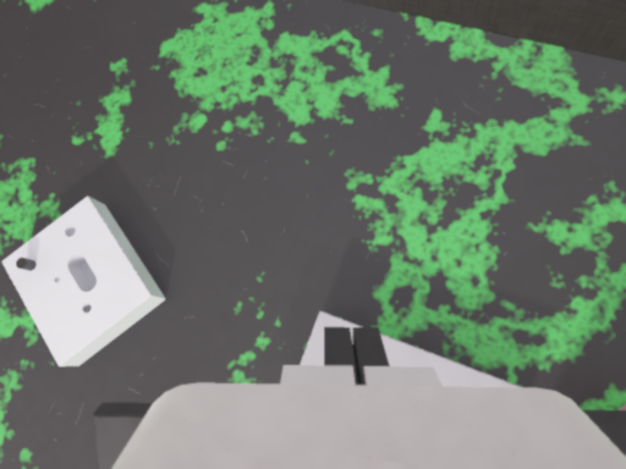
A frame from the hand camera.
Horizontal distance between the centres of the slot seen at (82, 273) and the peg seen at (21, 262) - 4.3 centimetres
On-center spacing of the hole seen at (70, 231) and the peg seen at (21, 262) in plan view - 3.9 centimetres
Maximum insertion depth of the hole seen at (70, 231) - 0.6 centimetres
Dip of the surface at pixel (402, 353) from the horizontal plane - 0°
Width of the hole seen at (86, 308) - 0.7 centimetres
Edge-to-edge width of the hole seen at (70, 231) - 0.9 centimetres
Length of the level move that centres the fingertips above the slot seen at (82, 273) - 22.1 centimetres
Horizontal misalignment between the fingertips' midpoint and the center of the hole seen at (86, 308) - 20.9 centimetres
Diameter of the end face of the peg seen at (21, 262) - 0.9 centimetres
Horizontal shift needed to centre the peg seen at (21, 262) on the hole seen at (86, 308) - 6.0 centimetres
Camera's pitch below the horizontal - 74°
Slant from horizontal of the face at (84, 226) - 0°
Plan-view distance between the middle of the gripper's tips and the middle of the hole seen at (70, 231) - 24.5 centimetres
